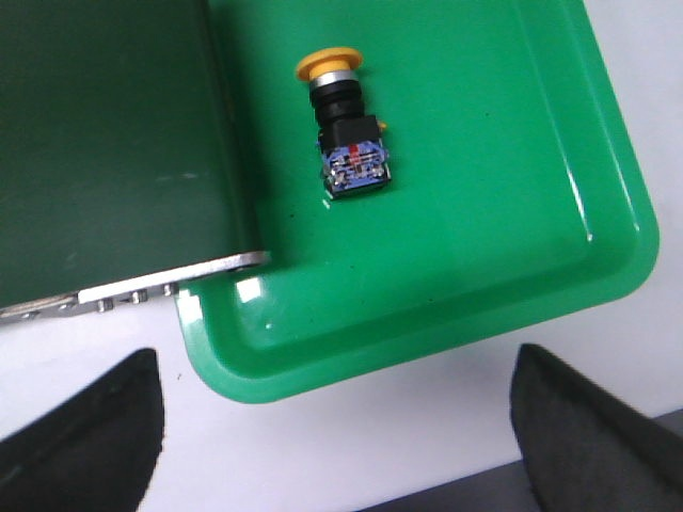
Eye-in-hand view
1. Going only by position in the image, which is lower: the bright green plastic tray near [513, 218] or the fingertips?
In the image, the fingertips appear lower than the bright green plastic tray near [513, 218].
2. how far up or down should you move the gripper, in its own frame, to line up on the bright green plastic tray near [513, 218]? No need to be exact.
Move 3 cm down.
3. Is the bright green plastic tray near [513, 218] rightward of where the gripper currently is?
Yep
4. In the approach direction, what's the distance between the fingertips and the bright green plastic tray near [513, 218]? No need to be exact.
Still 21 cm.
